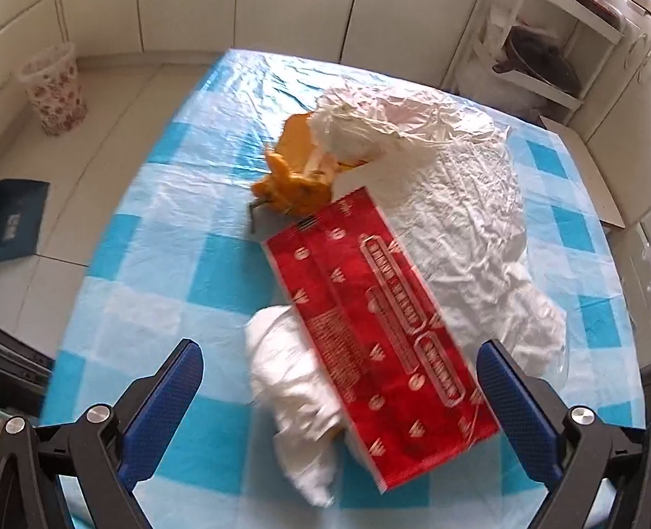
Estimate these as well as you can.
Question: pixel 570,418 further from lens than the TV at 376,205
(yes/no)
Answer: I don't see a TV.

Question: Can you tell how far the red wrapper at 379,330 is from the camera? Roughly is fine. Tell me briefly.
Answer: 167 millimetres from the camera.

